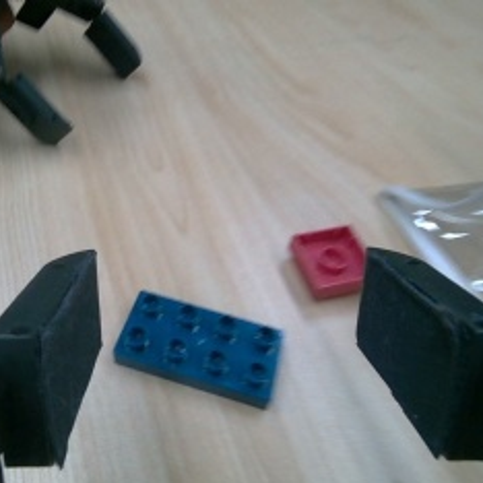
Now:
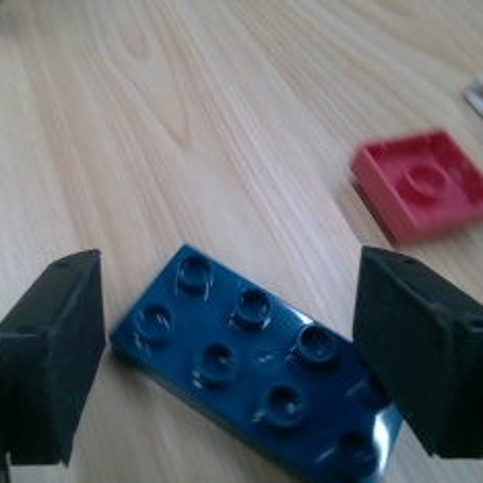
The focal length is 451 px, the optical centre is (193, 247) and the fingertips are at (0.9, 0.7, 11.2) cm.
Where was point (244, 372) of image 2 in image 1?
[192, 350]
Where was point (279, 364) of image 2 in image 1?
[210, 342]
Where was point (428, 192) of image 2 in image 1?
[333, 266]
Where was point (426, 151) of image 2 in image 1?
[337, 239]
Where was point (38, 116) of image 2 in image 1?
[90, 210]
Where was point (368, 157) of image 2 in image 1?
[298, 242]
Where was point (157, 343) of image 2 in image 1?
[139, 348]
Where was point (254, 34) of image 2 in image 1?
[237, 152]
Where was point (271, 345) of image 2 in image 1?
[204, 334]
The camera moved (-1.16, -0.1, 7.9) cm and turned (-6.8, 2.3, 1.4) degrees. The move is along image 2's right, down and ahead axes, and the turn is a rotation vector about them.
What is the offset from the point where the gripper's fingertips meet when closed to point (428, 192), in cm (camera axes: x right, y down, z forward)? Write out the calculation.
Same point in image 1: (333, 266)
Lens distortion: small
Without the rotation = (333, 266) rotated by (6.8, -2.3, -1.4) degrees = (313, 209)
Disparity in x = 313 - 428 = -115 px
Pixels from centre = 313 - 193 = 120 px
Depth = (focal length * move right - pixels from centre * move ahead) / disparity = (451 * (-1.16) - 120 * 7.9) / (-115) = (-523.16 - 948) / (-115) = -1471.16 / (-115) = 12.8 cm
Right of the camera = (x - centre x) * depth / focal length = (428 - 193) * 12.8 / 451 = 6.7 cm
Down from the camera = (y - centre y) * depth / focal length = (192 - 247) * 12.8 / 451 = -1.6 cm
Offset = (right, down, depth) - fingertips = (6.7, -1.6, 12.8) - (0.9, 0.7, 11.2) = (5.8, -2.3, 1.6) cm
Between the fingers? no
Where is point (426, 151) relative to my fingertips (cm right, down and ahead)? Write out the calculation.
Same point in image 1: (337, 239)
Lens distortion: small
Without the rotation = (337, 239) rotated by (6.8, -2.3, -1.4) degrees = (318, 182)
Disparity in x = 318 - 426 = -108 px
Pixels from centre = 318 - 193 = 125 px
Depth = (focal length * move right - pixels from centre * move ahead) / disparity = (451 * (-1.16) - 125 * 7.9) / (-108) = (-523.16 - 987.5) / (-108) = -1510.66 / (-108) = 14.0 cm
Right of the camera = (x - centre x) * depth / focal length = (426 - 193) * 14.0 / 451 = 7.2 cm
Down from the camera = (y - centre y) * depth / focal length = (151 - 247) * 14.0 / 451 = -3.0 cm
Offset = (right, down, depth) - fingertips = (7.2, -3.0, 14.0) - (0.9, 0.7, 11.2) = (6.3, -3.7, 2.8) cm
Between the fingers? no
